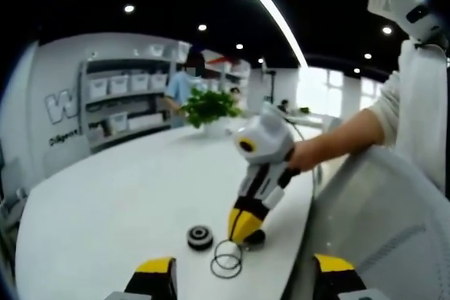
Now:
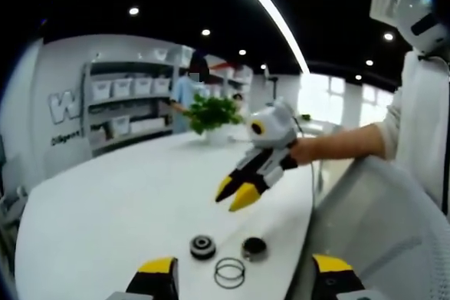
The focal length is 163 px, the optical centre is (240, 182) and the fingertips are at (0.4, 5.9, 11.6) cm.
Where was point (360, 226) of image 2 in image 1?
[361, 216]
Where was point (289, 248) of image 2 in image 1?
[288, 238]
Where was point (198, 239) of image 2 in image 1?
[195, 230]
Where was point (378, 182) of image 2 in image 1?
[378, 172]
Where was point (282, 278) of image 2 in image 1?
[281, 269]
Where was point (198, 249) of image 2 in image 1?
[195, 240]
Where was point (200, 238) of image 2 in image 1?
[197, 228]
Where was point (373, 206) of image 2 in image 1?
[374, 196]
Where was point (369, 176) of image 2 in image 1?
[369, 166]
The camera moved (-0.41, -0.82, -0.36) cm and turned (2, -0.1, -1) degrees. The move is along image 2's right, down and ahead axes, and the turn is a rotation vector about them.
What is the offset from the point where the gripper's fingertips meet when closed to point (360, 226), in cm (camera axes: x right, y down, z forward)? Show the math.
In image 1: (361, 216)
Lens distortion: too large to triangulate
Depth ≈ 19.2 cm
Right of the camera ≈ 18.2 cm
Down from the camera ≈ 6.7 cm
From the fingertips = (right, down, depth) − fingertips = (18.2, 6.7, 19.2) − (0.4, 5.9, 11.6) = (17.8, 0.8, 7.6) cm
Between the fingers? no
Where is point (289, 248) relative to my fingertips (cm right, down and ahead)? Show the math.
In image 1: (288, 238)
Lens distortion: small
Without the rotation = (288, 238) rotated by (-2, 0.1, 1) degrees = (288, 245)
Disparity in y = 245 − 248 = -3 px, too small to triangulate
Depth ≈ 26.4 cm
Right of the camera ≈ 8.6 cm
Down from the camera ≈ 11.6 cm
From the fingertips = (right, down, depth) − fingertips = (8.6, 11.6, 26.4) − (0.4, 5.9, 11.6) = (8.2, 5.7, 14.8) cm
Between the fingers? no
